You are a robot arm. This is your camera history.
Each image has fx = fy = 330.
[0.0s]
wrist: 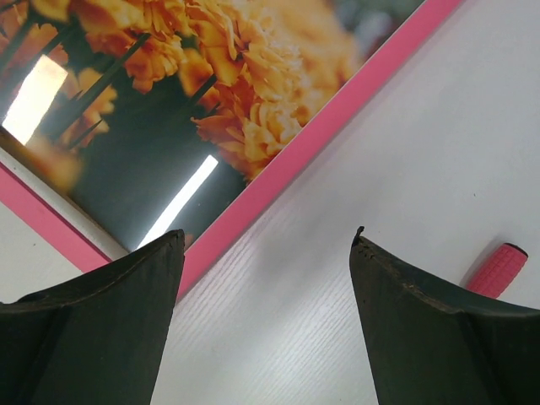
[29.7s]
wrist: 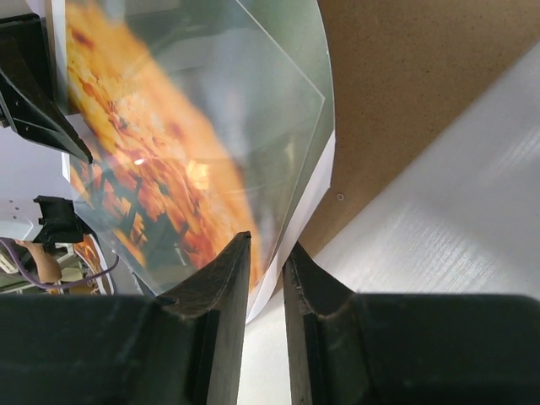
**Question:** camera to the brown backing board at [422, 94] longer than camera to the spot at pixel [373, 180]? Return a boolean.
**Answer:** False

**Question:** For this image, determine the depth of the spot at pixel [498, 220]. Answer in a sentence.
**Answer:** It's 12.6 centimeters away.

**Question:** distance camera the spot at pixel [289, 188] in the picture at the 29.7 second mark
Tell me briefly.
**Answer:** 21.1 centimeters, roughly.

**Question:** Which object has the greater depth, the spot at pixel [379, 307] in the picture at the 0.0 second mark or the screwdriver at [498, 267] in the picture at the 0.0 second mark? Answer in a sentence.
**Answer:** I'd go with the screwdriver at [498, 267] in the picture at the 0.0 second mark.

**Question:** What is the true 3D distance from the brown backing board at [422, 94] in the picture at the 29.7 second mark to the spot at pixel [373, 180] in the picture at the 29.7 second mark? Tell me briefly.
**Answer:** Estimated: 4.7 centimeters.

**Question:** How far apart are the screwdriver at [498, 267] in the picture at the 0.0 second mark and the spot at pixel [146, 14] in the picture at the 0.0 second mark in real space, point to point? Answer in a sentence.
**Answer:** My estimate is 35.7 centimeters.

